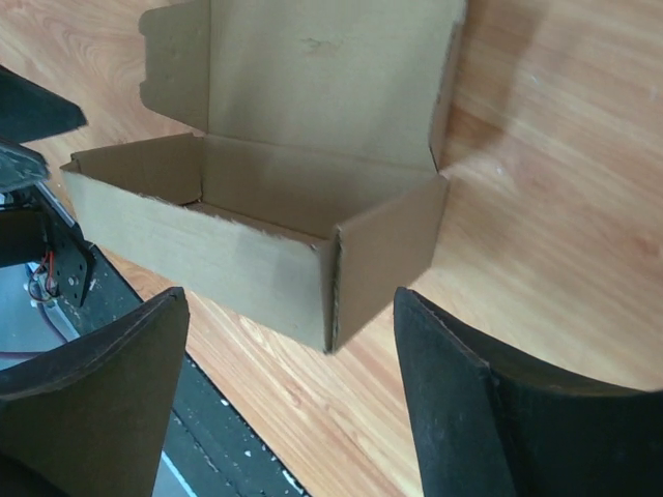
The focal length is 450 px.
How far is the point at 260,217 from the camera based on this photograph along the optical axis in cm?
29.7

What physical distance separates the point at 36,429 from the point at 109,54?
0.382 metres

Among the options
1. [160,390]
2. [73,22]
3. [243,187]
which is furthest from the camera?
[73,22]

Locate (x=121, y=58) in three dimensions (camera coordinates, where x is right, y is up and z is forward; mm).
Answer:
(-173, 157, 350)

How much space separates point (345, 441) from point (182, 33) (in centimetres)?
29.9

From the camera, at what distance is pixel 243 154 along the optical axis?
0.294 metres

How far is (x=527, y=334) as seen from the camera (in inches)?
8.53

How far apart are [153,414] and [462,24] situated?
0.202m

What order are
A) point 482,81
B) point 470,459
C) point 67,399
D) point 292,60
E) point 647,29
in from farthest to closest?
point 292,60
point 482,81
point 647,29
point 470,459
point 67,399

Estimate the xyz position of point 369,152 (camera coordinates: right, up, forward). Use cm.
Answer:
(2.0, 5.2, 24.4)

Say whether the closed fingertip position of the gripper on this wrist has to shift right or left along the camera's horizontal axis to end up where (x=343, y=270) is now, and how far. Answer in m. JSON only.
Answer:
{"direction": "right", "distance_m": 0.024}

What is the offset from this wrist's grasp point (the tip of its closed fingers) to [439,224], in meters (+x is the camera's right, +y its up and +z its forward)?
(0.073, 0.029, 0.079)

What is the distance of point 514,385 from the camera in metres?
0.074

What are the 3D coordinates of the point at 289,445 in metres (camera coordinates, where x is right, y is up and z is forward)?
(-0.031, -0.144, 0.323)

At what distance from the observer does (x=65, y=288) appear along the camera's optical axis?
46.8cm

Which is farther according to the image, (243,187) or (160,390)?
(243,187)

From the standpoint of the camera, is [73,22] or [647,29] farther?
[73,22]

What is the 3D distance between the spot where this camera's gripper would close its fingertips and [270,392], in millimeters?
197

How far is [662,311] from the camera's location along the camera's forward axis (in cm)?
18.7

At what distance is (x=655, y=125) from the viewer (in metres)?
0.177

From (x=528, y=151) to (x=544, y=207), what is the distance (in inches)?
1.00

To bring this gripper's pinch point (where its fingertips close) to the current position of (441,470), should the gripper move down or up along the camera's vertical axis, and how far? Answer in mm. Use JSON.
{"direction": "down", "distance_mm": 36}

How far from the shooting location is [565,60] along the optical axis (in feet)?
0.616

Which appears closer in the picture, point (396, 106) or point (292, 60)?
point (396, 106)

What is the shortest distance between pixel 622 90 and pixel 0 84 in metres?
0.303

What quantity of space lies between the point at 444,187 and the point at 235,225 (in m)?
0.107

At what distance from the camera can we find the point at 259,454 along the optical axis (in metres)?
0.342
